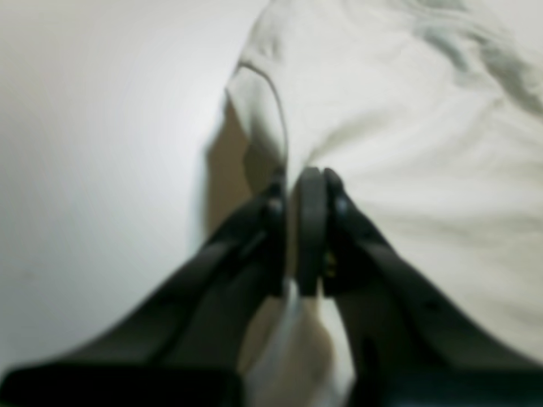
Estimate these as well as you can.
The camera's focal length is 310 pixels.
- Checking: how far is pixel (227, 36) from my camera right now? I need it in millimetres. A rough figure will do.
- About 212 mm.
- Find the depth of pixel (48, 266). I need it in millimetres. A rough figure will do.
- About 169 mm.
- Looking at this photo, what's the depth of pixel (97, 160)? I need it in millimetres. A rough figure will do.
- About 183 mm.
